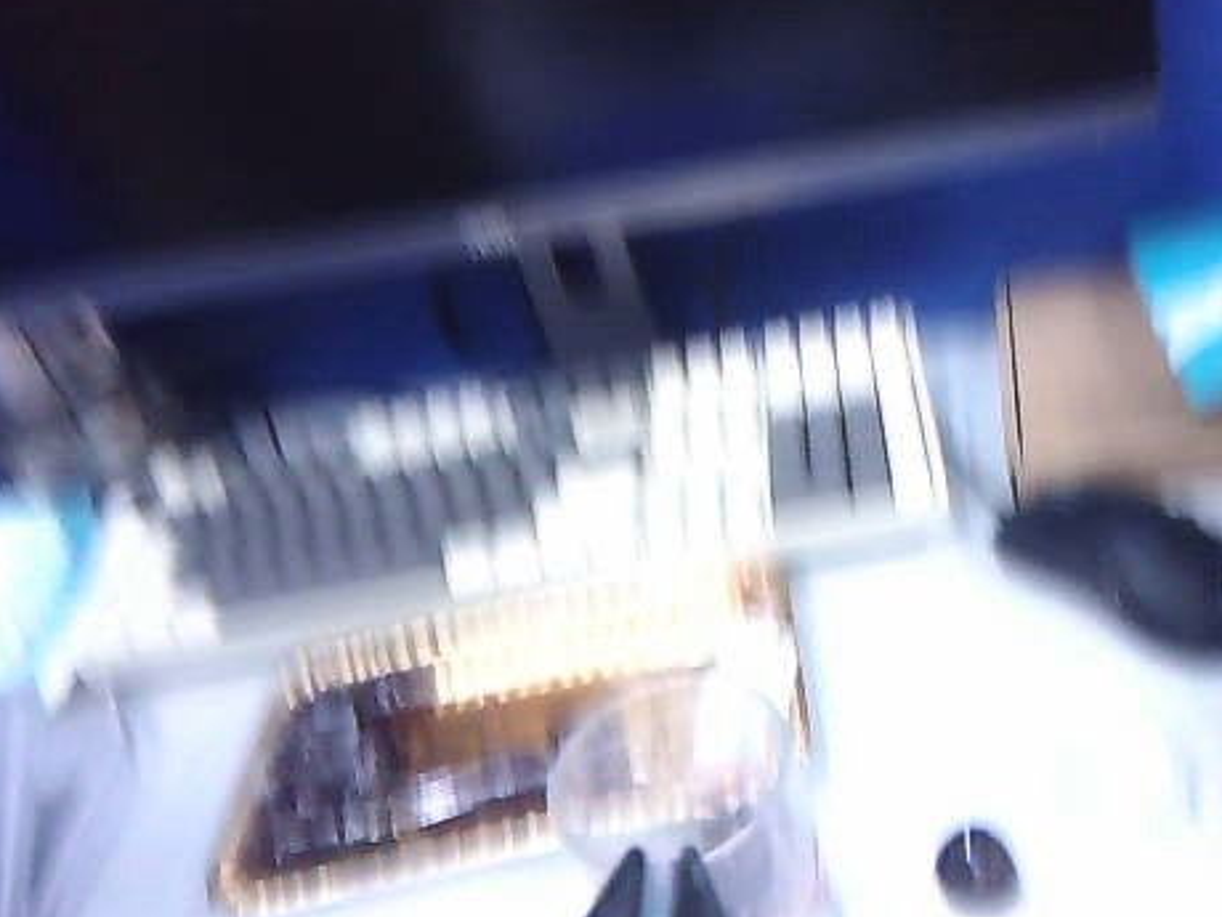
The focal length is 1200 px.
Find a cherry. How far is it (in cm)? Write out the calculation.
Position in the image: (978, 865)
Endpoints: (976, 825), (976, 913)
Size in pixels = 913 - 825 = 88 px
True size ≈ 3.1 cm
Depth = focal length × true size / size in pixels = 1200 × 3.1 / 88 = 42.3 cm
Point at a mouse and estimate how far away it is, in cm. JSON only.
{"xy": [1143, 564], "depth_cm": 49.3}
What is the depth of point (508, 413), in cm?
67.2
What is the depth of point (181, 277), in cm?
59.7
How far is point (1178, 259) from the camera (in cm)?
63.6
